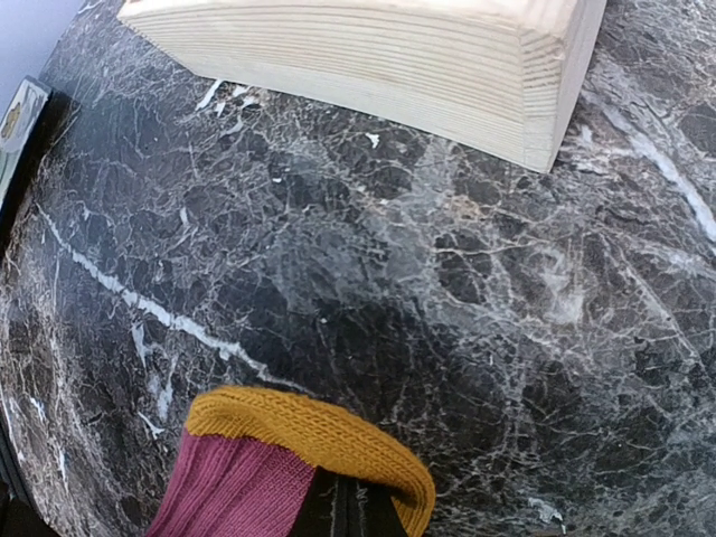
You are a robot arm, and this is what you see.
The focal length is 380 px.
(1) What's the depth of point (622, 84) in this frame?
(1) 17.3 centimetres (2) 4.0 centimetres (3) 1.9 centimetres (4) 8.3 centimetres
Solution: 4
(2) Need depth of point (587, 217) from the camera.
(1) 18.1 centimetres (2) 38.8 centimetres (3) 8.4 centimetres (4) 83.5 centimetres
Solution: 3
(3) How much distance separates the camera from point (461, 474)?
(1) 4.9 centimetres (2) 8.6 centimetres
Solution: 2
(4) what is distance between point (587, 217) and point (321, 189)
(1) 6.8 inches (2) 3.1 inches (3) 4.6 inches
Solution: 2
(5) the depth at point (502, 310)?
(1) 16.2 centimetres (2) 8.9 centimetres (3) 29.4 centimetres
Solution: 2
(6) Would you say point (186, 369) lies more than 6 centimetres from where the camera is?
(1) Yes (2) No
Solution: 1
